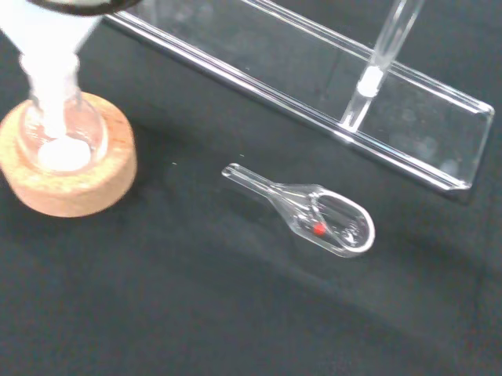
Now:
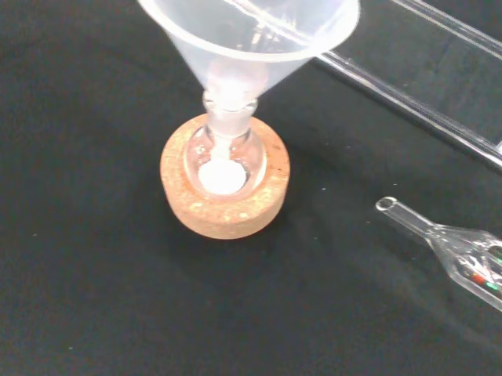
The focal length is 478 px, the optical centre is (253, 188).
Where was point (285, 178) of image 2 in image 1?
[128, 149]
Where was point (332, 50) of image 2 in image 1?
[179, 39]
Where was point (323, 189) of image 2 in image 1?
[174, 163]
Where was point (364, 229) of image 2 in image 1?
[213, 197]
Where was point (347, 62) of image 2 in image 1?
[194, 49]
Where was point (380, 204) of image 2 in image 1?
[225, 171]
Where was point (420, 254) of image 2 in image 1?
[266, 215]
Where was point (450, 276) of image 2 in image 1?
[292, 229]
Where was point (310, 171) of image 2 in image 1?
[160, 148]
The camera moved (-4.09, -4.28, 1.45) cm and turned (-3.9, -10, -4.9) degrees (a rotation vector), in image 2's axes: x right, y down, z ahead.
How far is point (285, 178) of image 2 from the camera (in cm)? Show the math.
Same point in image 1: (128, 149)
Lens distortion: small
Corrected for the turn = (128, 149) rotated by (3.9, 10, 4.9) degrees = (218, 111)
Parallax in x = 218 - 285 = -67 px
Pixels from centre = 218 - 253 = -35 px
Depth = (focal length × move right - pixels from centre × move ahead) / parallax = (478 × (-4.09) - (-35) × 1.45) / (-67) = (-1955.02 - (-50.75)) / (-67) = -1904.27 / (-67) = 28.4 cm
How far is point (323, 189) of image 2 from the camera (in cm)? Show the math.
Same point in image 1: (174, 163)
Lens distortion: small
Corrected for the turn = (174, 163) rotated by (3.9, 10, 4.9) degrees = (262, 128)
Parallax in x = 262 - 323 = -61 px
Pixels from centre = 262 - 253 = 9 px
Depth = (focal length × move right - pixels from centre × move ahead) / parallax = (478 × (-4.09) - 9 × 1.45) / (-61) = (-1955.02 - 13.05) / (-61) = -1968.07 / (-61) = 32.3 cm
